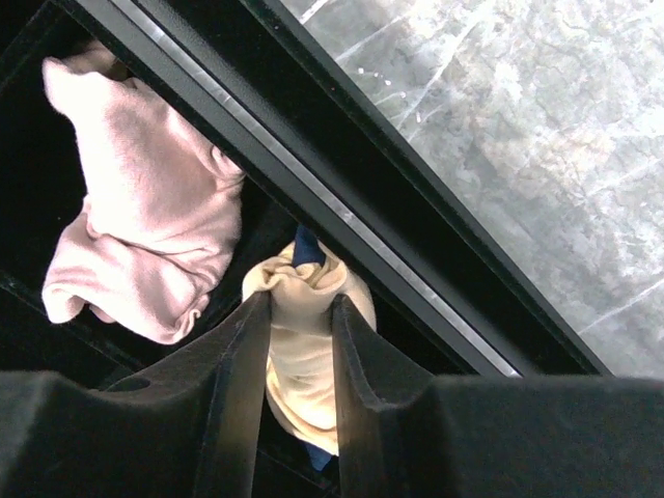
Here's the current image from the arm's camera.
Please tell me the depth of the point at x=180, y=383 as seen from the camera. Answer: 75 mm.
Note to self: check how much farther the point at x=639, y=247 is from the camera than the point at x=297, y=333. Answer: 111 mm.
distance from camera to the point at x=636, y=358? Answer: 283 mm.
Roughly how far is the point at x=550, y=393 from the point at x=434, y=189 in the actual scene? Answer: 87 mm.
